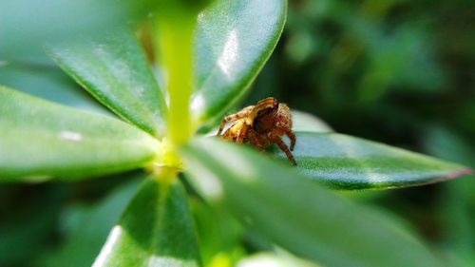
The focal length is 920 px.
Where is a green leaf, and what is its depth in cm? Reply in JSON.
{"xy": [366, 162], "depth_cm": 10.8}
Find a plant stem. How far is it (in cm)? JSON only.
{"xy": [178, 72], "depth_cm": 9.2}
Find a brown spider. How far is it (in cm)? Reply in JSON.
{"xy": [261, 125], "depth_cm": 11.4}
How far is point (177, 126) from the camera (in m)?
0.10
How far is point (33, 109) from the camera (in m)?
0.09
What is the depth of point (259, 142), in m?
0.12
